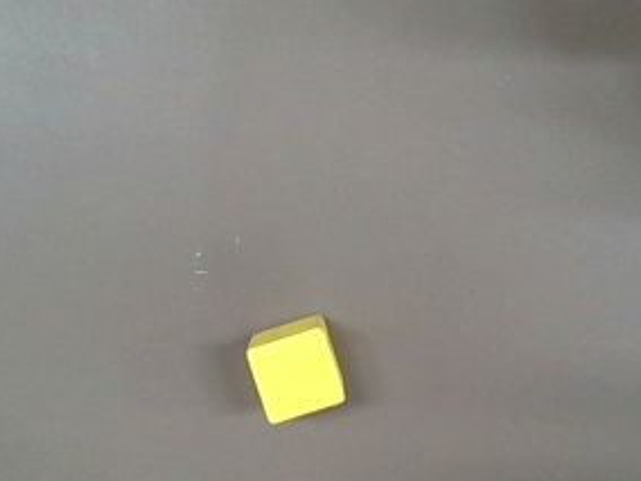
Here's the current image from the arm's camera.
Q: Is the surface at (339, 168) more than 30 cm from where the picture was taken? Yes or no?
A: yes
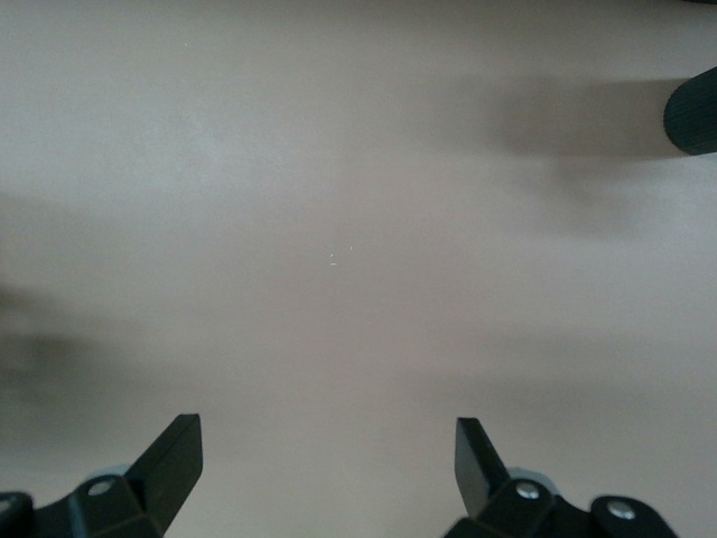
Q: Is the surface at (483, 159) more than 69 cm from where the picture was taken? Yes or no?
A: no
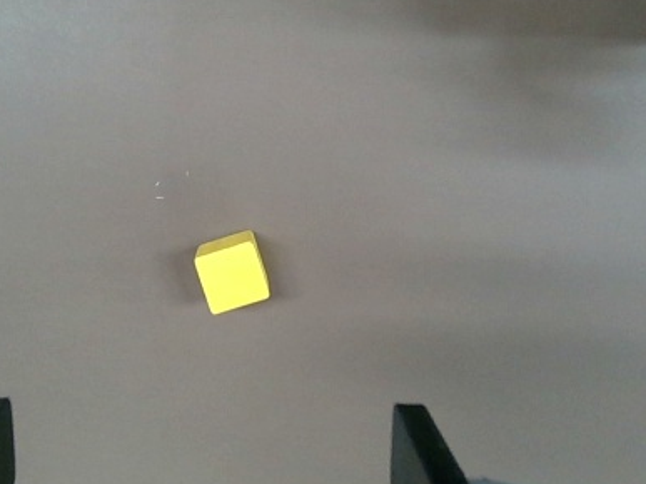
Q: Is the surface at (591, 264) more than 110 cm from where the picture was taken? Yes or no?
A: no
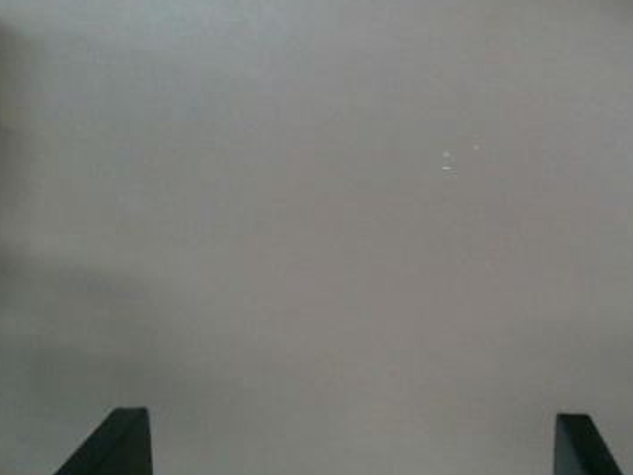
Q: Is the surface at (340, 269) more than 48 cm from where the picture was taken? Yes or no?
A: yes
